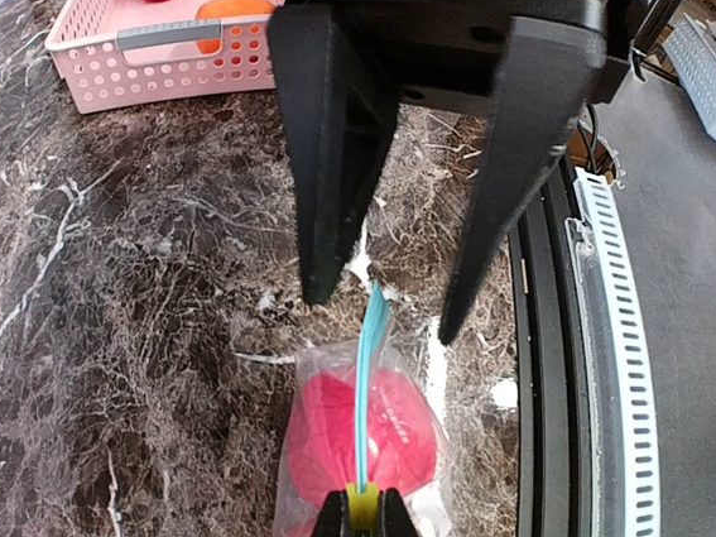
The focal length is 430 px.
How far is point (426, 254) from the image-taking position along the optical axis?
0.301 metres

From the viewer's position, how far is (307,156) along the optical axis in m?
0.103

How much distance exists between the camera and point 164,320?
24.6cm

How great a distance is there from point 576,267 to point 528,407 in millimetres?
126

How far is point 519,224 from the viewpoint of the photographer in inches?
13.25

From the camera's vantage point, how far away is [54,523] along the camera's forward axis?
0.567 ft

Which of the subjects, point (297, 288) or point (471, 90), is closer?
point (471, 90)

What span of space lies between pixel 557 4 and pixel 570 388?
0.863 ft

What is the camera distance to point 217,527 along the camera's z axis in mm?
195

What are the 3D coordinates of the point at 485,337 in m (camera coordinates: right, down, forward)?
(0.084, 0.046, 0.276)

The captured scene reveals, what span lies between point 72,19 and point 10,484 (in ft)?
1.210

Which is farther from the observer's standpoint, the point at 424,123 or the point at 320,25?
the point at 424,123

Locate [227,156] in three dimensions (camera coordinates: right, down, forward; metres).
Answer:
(-0.100, -0.087, 0.317)

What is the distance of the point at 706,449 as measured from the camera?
255mm

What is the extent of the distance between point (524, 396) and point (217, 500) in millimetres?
198

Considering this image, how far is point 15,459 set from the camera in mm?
184

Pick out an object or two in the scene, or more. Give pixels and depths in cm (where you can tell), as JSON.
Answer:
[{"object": "black table rail", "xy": [548, 389], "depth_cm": 26.4}, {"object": "teal zipper", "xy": [363, 384]}]

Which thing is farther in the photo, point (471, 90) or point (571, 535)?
point (571, 535)
